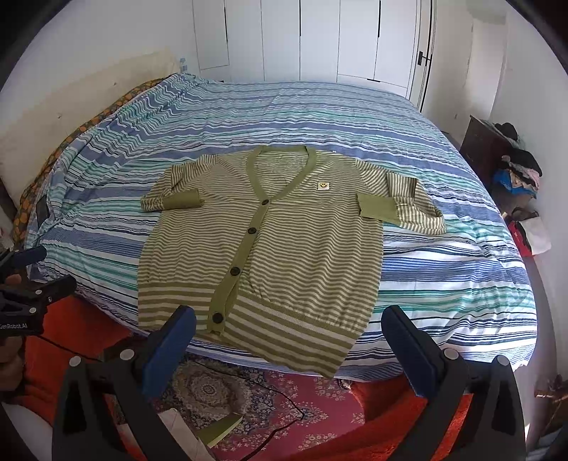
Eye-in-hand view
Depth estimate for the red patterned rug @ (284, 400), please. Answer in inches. 22.5
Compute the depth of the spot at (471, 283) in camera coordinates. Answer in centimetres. 28.7
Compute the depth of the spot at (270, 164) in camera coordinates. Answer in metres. 0.534
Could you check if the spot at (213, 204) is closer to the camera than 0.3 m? no
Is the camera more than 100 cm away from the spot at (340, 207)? no
